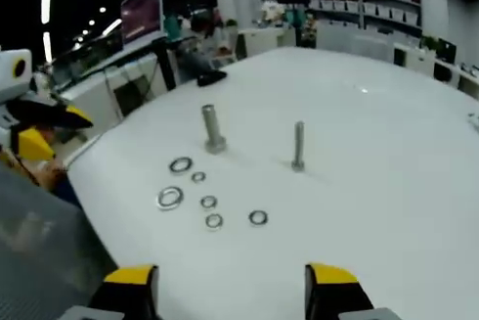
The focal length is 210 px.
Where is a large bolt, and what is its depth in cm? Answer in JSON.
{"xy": [213, 128], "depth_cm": 27.5}
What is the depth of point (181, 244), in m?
0.192
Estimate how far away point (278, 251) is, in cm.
16.8
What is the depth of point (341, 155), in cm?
24.2
